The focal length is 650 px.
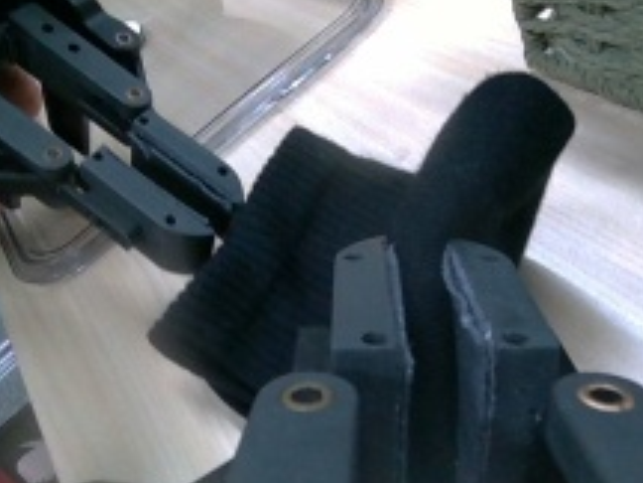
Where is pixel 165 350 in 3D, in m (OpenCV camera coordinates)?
(-0.041, 0.029, 0.175)

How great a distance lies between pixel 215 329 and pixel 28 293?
0.436 feet

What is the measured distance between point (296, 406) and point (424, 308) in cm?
3.2

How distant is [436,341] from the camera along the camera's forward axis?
0.291ft

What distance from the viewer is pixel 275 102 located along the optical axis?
27.6 centimetres

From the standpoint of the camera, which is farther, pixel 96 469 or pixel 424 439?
pixel 96 469

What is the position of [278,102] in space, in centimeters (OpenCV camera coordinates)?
(-1.8, -5.8, 27.5)

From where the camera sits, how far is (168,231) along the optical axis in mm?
174

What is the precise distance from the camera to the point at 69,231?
0.279 metres

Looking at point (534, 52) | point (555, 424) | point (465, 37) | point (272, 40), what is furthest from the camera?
point (272, 40)

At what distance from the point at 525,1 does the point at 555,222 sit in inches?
2.79

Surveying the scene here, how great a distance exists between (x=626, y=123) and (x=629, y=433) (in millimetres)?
149

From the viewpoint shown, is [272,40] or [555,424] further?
[272,40]

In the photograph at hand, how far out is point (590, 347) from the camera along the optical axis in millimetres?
150

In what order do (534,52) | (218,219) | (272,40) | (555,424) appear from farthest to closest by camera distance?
(272,40), (534,52), (218,219), (555,424)

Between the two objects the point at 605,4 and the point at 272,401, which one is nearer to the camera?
the point at 272,401

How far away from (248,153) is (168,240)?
0.304 feet

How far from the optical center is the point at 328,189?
0.599ft

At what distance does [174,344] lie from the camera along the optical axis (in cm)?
17.3

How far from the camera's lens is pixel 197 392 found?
0.646 ft

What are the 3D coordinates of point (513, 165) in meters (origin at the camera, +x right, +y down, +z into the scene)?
(0.030, -0.012, 0.099)

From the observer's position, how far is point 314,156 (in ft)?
0.604

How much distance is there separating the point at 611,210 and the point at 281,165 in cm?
9.1
